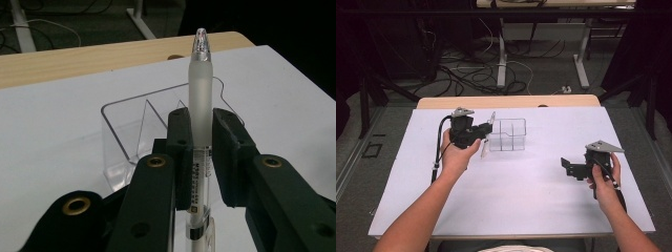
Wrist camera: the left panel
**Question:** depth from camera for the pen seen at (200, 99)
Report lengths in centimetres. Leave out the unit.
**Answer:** 10

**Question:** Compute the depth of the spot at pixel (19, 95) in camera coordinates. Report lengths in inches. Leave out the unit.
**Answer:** 12

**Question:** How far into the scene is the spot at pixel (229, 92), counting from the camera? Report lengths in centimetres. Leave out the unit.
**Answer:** 39

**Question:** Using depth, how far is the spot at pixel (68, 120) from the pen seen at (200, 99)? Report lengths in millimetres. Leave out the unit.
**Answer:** 238

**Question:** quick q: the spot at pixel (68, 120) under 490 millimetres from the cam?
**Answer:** Yes

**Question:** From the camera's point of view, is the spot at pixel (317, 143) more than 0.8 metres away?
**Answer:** No

